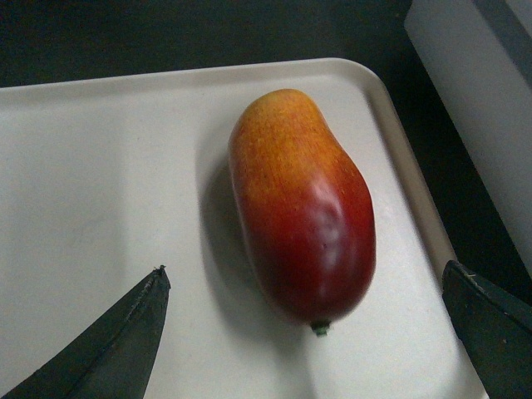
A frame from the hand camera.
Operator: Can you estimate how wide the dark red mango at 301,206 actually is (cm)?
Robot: Just about 5.4 cm.
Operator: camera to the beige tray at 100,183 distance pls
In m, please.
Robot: 0.187 m, roughly.
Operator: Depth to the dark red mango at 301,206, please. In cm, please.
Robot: 12.5 cm, roughly.
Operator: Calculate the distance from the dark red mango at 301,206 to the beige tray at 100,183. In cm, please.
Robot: Just about 12.5 cm.
